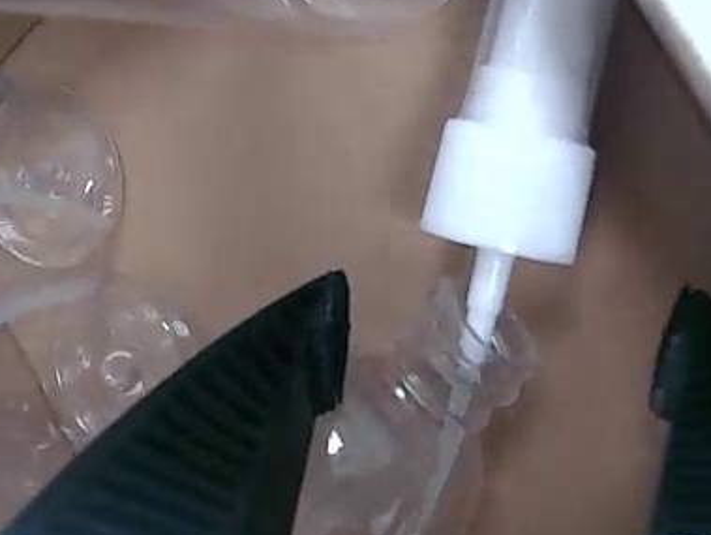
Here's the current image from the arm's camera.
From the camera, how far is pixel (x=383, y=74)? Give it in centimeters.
16.0
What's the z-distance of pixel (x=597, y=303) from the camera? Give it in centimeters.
15.0
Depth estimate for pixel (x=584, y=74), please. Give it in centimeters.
13.2
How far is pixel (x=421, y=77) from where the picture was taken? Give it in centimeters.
15.7
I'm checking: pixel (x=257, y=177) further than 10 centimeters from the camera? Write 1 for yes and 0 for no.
1
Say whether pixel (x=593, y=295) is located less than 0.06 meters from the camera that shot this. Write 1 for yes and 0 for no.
0
